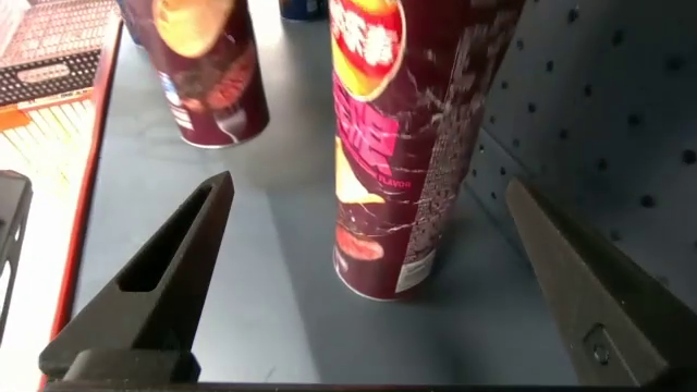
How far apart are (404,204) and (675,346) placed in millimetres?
100

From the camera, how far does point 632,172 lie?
15.6 centimetres

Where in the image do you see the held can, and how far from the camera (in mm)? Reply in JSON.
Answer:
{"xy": [207, 75], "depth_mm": 208}

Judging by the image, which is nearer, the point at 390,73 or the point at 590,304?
the point at 590,304

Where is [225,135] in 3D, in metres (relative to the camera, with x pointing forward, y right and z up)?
(0.240, -0.081, 0.040)

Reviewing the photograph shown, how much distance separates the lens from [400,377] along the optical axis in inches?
8.26

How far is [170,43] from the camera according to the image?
0.190 meters

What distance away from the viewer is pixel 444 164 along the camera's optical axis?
142mm

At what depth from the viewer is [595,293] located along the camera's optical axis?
3.13 inches

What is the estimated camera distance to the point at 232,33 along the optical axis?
200 mm

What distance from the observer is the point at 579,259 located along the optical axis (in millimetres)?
84

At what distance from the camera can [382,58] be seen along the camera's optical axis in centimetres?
11.1

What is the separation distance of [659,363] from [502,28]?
9.0 centimetres

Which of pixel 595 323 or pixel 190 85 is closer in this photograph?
pixel 595 323

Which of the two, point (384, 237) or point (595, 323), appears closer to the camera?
point (595, 323)

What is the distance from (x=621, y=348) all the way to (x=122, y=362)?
0.095 metres

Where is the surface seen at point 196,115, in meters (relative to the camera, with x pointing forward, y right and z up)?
(0.228, -0.096, 0.051)
